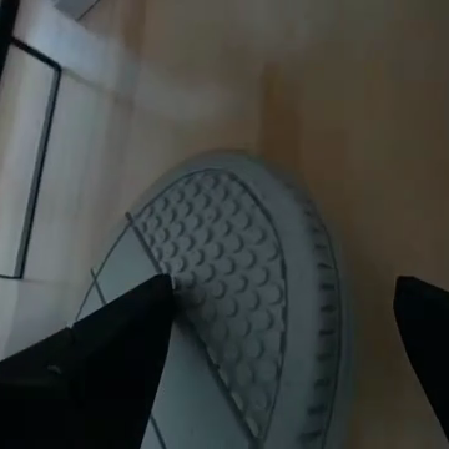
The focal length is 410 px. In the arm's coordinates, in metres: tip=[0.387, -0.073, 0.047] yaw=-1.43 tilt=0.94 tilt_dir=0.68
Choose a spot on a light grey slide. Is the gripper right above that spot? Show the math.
Light grey slide: pixel (223, 228)
Going straight down, the gripper lands at: (284, 298)
Error right in the image ≈ -0.009 m
Error up in the image ≈ 0.017 m
Image right, in the arm's axes = (cos(yaw), sin(yaw)) = (cos(-1.43), sin(-1.43)) = (0.140, -0.990)
Image up, in the arm's axes = (-sin(yaw), cos(yaw)) = (0.990, 0.140)
Move = error right * image right + error up * image up = -0.009 * (0.140, -0.990) + 0.017 * (0.990, 0.140) = (0.016, 0.011) m
Target = tip + move = (0.387, -0.073) + (0.016, 0.011) = (0.403, -0.062) m
Distance to move = sqrt(0.016^2 + 0.011^2) = 0.019 m
Lined up (within 0.02 m)? 0.019 < 0.02, so yes
